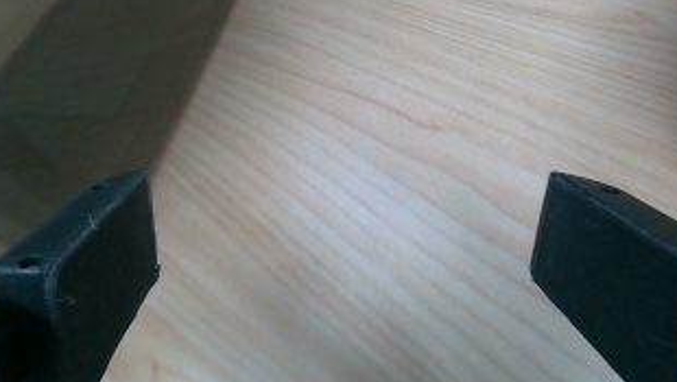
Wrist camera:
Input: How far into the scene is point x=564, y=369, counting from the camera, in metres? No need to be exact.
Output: 0.13 metres
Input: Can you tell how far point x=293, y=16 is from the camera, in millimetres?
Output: 234 millimetres
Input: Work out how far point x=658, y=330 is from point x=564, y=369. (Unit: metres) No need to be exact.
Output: 0.07 metres
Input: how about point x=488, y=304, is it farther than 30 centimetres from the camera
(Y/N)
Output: N
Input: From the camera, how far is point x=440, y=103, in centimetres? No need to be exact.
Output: 19 centimetres
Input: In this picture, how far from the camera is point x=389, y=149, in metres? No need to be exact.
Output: 0.18 metres
